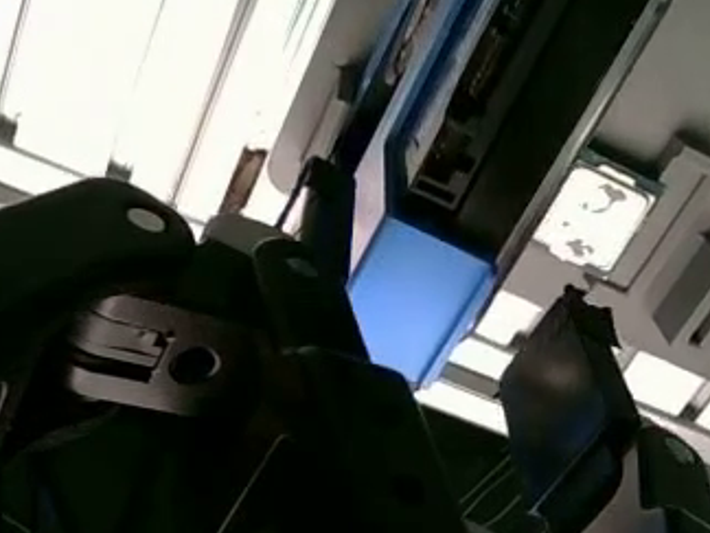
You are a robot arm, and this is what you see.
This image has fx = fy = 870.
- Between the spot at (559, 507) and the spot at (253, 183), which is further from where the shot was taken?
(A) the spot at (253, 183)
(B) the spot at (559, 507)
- A
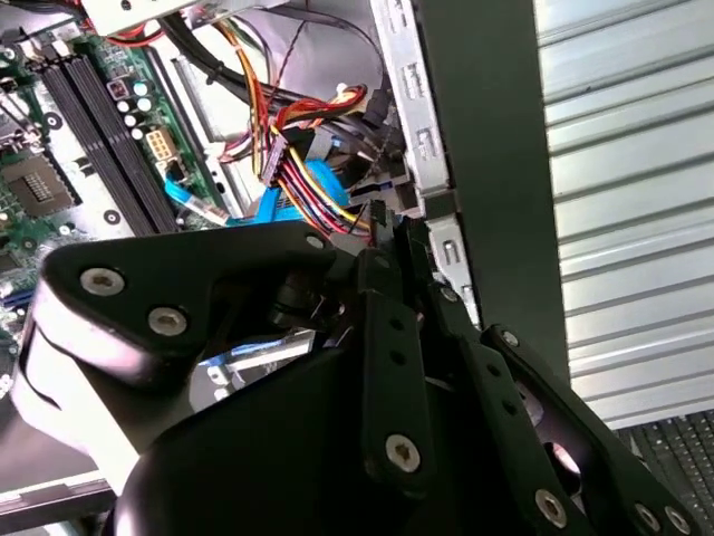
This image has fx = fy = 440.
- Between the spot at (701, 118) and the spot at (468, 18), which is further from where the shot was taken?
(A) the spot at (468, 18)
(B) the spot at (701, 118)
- B
